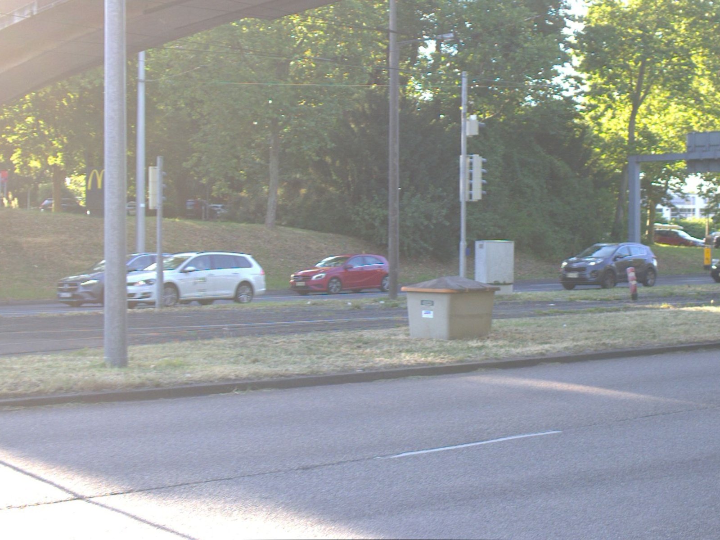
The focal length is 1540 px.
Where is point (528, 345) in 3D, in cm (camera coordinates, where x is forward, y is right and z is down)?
(2123, 232, 103)

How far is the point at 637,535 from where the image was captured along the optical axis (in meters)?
8.58

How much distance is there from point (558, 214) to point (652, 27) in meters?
10.6

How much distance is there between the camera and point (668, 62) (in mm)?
77182

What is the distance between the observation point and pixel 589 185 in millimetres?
77552

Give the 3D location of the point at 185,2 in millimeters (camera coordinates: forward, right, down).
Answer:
(29550, -3346, -5084)

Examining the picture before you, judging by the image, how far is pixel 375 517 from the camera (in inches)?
353

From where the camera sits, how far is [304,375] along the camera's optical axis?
16.3 m

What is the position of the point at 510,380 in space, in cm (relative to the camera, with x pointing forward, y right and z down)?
(1736, 169, 124)

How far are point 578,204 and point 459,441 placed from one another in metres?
65.7

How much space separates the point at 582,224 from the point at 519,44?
991 centimetres

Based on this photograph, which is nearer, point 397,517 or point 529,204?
point 397,517

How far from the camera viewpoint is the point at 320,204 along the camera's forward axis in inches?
2753

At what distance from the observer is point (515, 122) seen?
2823 inches

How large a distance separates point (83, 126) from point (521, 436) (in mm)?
66272

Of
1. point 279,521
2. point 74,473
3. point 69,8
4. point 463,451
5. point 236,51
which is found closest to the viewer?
point 279,521

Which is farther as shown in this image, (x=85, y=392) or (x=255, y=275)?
(x=255, y=275)

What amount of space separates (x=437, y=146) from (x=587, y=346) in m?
49.3

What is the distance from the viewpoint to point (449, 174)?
70.3 m

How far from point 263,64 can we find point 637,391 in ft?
162

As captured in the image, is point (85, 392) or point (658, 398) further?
point (658, 398)

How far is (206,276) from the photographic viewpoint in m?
40.3

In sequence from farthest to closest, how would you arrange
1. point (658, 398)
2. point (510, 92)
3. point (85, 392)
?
point (510, 92) > point (658, 398) > point (85, 392)
